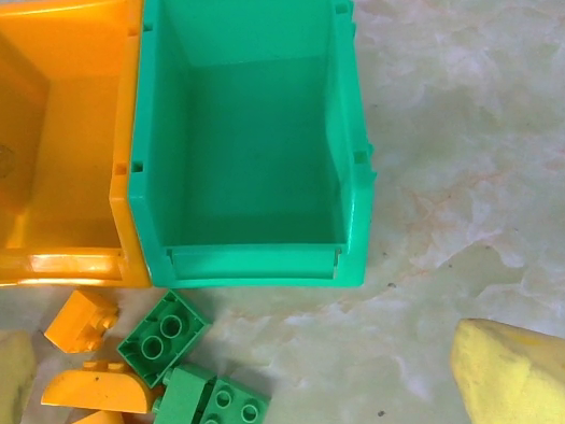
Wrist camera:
| end effector advance needed to reach the green brick at pixel 171,328 | 12.2 cm |
| left or right from the gripper to the green brick at pixel 171,328 | Left |
| the orange bin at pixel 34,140 distance along gripper axis | 23.5 cm |
